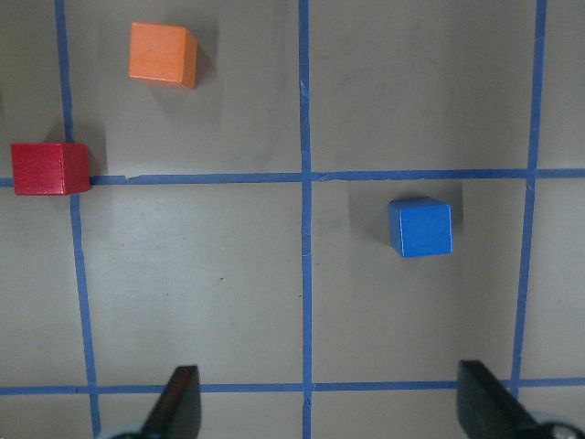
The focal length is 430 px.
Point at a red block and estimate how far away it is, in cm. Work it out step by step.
Pixel: (46, 168)
Edges: (50, 144), (51, 195)
Span in the image = √((51 - 50)² + (195 - 144)²) = 51 px
Real span ≈ 4.7 cm
Distance from the camera = focal length × real span / span in the image = 430 × 4.7 / 51 = 39.6 cm
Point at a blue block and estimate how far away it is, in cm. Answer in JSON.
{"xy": [421, 232], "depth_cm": 40.3}
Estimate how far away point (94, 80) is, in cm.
43.0
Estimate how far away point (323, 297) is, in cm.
46.6
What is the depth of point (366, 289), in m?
0.46
